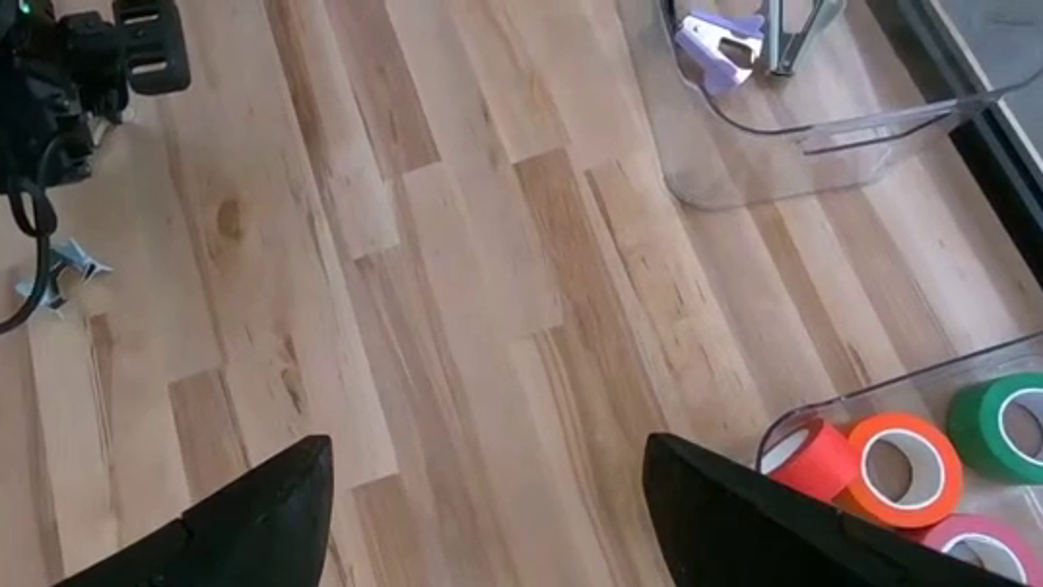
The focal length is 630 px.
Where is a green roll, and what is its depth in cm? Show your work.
Pixel: (985, 448)
Edges: (998, 379), (998, 479)
Size in pixels = 479 − 379 = 100 px
Actual size ≈ 5.5 cm
Distance from the camera = focal length × actual size ÷ size in pixels = 630 × 5.5 ÷ 100 = 34.6 cm
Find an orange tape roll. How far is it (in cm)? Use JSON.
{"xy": [808, 463], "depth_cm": 31.2}
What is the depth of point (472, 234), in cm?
42.1
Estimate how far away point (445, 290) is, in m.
0.413
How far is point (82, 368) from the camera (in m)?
0.421
